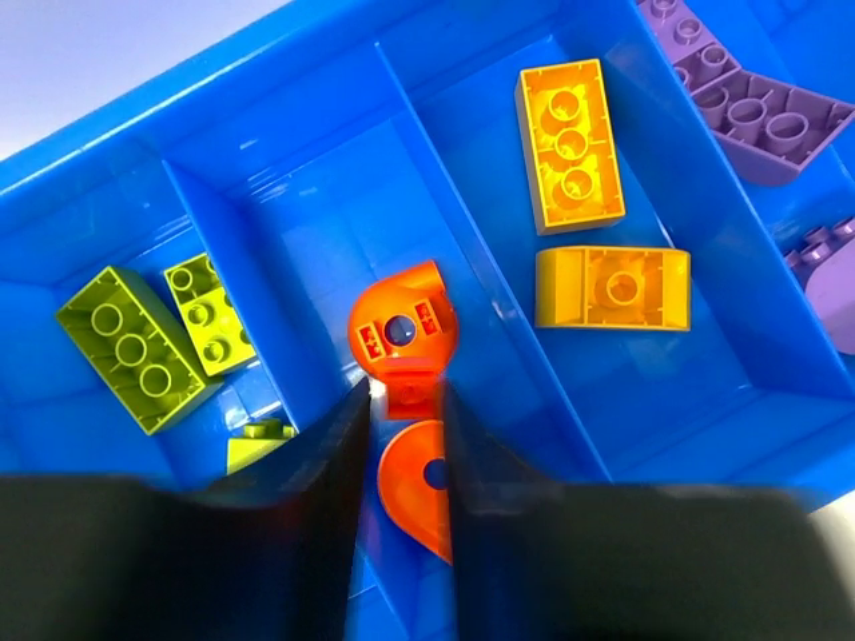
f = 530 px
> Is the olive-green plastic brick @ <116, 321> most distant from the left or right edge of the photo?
right
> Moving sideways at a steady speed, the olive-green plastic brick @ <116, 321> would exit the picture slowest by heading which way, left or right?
right
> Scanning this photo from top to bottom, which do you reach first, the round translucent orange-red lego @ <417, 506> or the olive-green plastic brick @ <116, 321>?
the olive-green plastic brick
